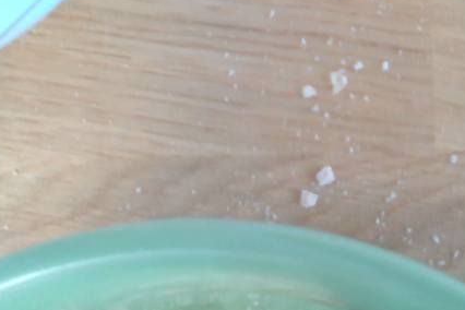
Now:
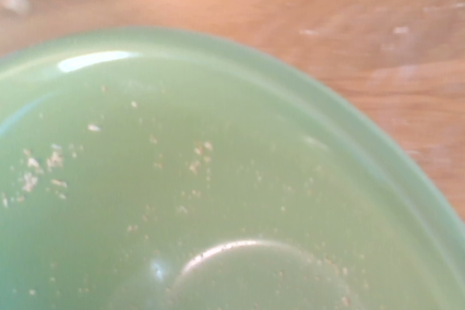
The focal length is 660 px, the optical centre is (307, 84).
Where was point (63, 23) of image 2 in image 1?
out of view
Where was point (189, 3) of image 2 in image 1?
out of view
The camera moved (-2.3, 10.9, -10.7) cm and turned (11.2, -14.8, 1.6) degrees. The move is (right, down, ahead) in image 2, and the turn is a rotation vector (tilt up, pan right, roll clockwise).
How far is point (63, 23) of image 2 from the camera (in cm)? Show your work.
Match in image 1: out of view, so can't triangulate
Depth ≈ 32.0 cm
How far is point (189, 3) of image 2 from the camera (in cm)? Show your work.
Match in image 1: out of view, so can't triangulate
Depth ≈ 30.0 cm
